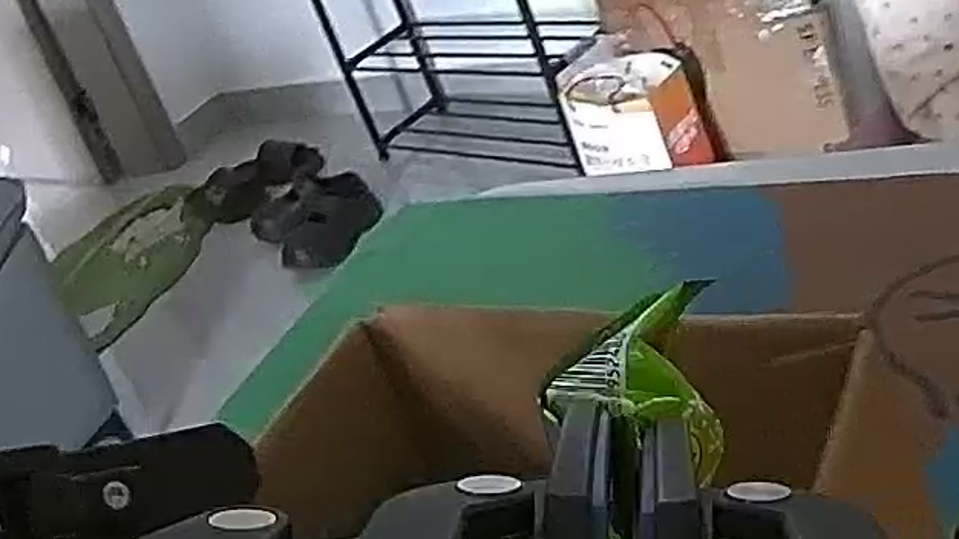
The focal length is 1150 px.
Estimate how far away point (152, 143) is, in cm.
286.0
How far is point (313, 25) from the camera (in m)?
2.727
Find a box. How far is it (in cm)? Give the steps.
Pixel: (625, 109)
Endpoints: (565, 122), (697, 104)
Apparent span = √((697 − 565)² + (122 − 104)²) = 133 px
Actual span ≈ 22.0 cm
Depth = focal length × actual span / apparent span = 1150 × 22.0 / 133 = 190.2 cm
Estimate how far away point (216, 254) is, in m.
2.360
